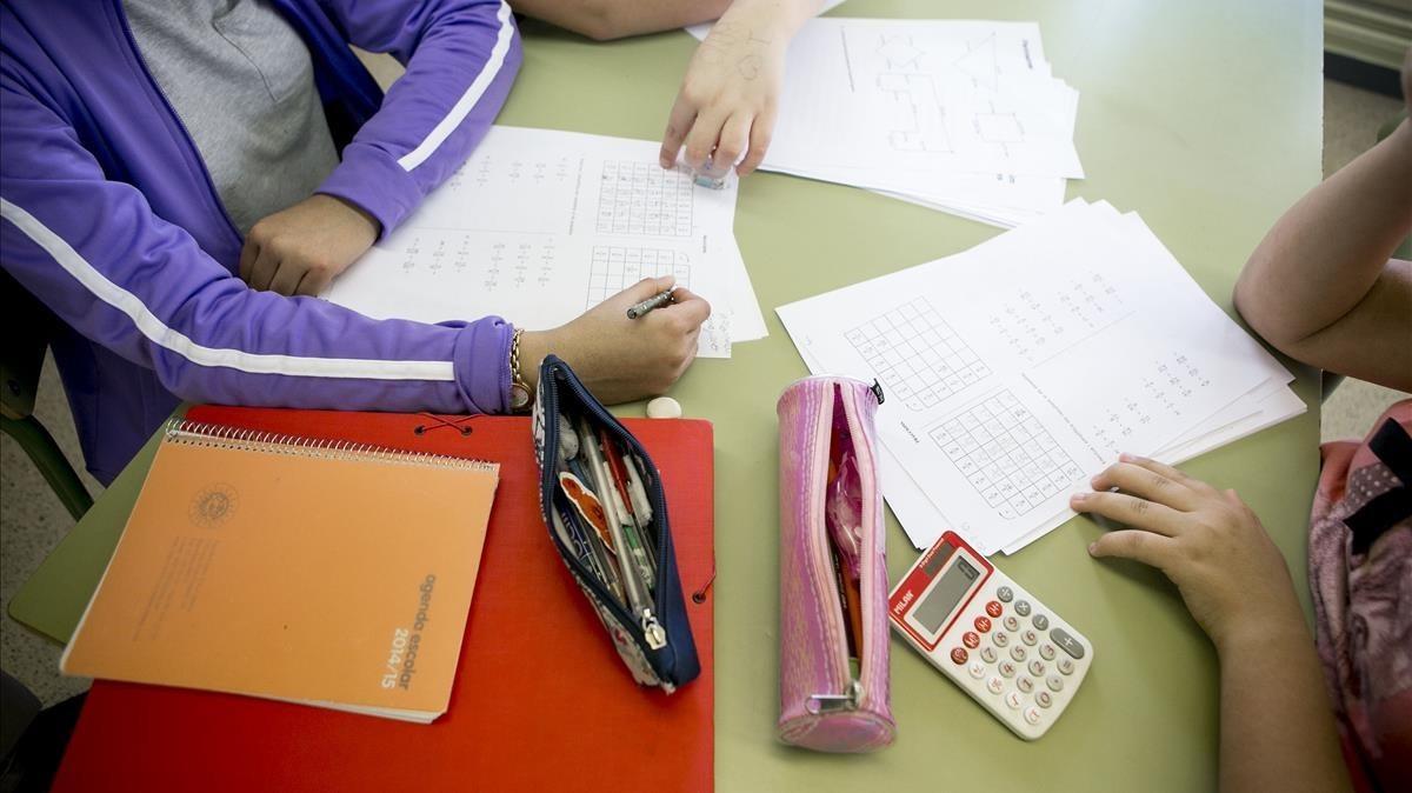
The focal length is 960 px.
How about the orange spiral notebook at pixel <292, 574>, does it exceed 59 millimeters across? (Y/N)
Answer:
Y.
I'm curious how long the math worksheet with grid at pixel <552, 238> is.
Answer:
287 millimeters.
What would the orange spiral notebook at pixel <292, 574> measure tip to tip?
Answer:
203 millimeters.
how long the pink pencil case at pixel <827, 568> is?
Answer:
194 millimeters.
